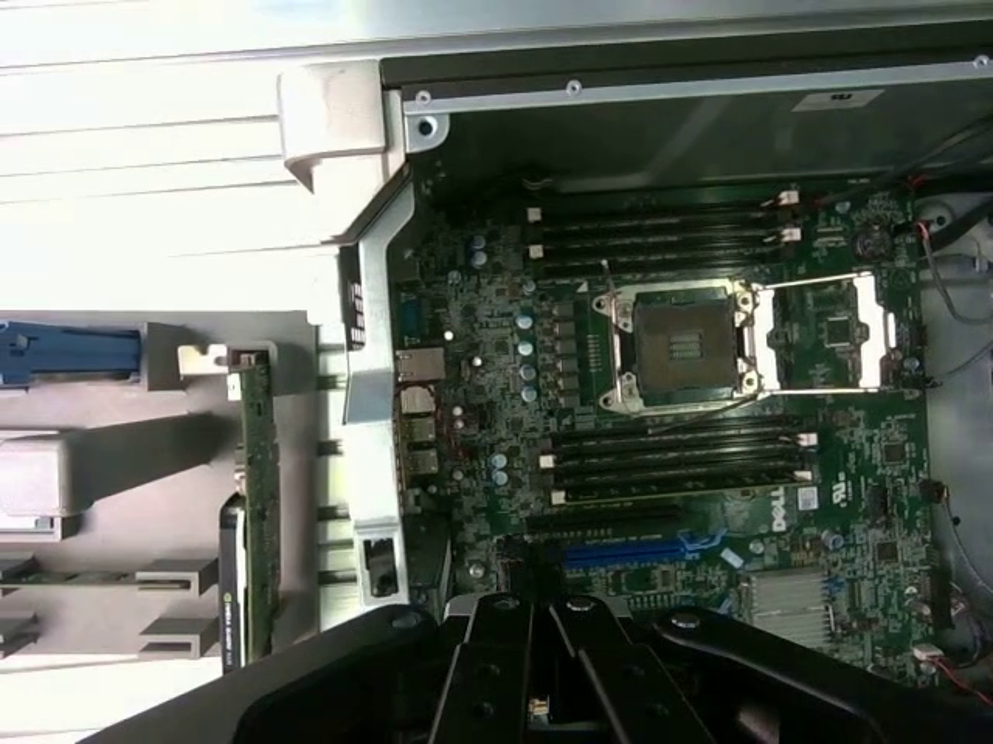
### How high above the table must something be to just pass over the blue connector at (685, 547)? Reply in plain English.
Its top is 0.8 inches up.

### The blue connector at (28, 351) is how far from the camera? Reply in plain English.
I'd estimate 9.6 inches.

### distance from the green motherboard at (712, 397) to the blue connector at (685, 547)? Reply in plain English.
approx 3.5 inches

